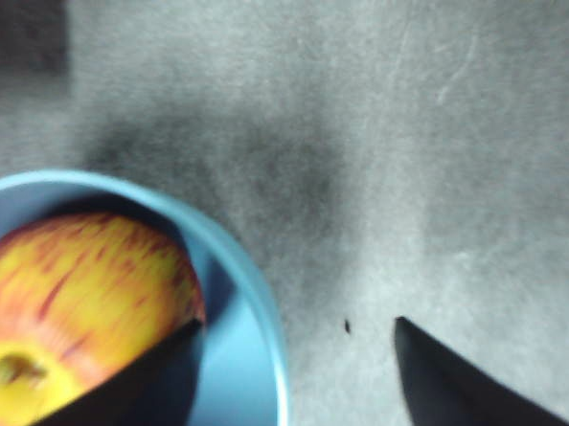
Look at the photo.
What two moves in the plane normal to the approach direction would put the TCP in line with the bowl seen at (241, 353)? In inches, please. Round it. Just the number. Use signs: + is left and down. [1, 1]
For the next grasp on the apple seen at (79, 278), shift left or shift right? left
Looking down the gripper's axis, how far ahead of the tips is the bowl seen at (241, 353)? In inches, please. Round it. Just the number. 1
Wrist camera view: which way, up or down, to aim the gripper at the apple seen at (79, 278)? up
